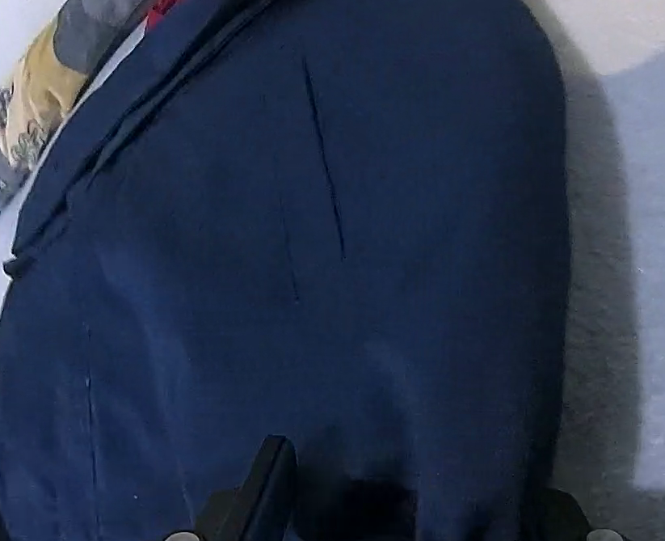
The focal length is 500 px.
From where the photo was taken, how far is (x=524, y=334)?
9.7 cm

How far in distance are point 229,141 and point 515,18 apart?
0.132 m

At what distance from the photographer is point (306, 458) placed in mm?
129

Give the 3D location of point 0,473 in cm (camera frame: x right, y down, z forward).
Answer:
(-26.7, 14.8, 30.5)

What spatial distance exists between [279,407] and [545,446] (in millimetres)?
80

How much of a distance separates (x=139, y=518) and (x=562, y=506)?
171 millimetres

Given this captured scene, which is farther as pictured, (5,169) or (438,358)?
(5,169)

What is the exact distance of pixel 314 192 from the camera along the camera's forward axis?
16.5 cm

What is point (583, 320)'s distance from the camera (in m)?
0.101

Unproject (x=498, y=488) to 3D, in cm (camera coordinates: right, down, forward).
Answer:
(3.1, 4.1, 8.4)

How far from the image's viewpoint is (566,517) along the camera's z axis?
0.074 metres

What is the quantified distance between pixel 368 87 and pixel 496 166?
69 millimetres

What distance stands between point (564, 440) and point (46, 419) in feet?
0.981

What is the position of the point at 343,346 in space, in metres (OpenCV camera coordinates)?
(0.003, 0.021, 0.136)

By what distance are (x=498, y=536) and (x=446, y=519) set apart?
1.1 cm

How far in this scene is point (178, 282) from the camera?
197 millimetres

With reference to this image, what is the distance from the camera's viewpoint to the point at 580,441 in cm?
9.1

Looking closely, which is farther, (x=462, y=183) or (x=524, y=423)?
(x=462, y=183)

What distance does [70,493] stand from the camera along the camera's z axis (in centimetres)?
22.4

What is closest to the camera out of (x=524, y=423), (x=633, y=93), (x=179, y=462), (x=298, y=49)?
(x=524, y=423)

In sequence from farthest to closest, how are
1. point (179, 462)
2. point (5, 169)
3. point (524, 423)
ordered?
point (5, 169) → point (179, 462) → point (524, 423)

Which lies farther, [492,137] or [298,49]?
[298,49]

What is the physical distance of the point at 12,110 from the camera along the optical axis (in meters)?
0.754
